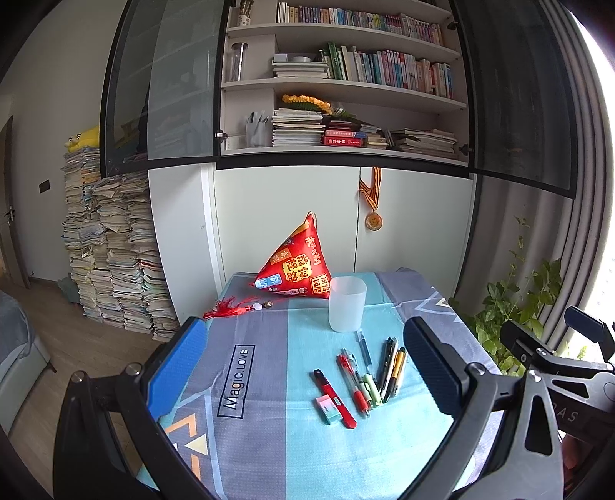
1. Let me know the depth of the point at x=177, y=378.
7.3 cm
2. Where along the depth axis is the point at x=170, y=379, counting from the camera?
6.9 cm
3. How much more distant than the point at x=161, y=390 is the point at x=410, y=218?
78.6 cm
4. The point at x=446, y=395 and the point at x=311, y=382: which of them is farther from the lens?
The point at x=311, y=382
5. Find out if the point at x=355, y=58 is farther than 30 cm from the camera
Yes
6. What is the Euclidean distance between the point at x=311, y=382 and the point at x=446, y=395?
31.9 cm
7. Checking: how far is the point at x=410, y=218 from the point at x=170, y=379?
91.3 cm
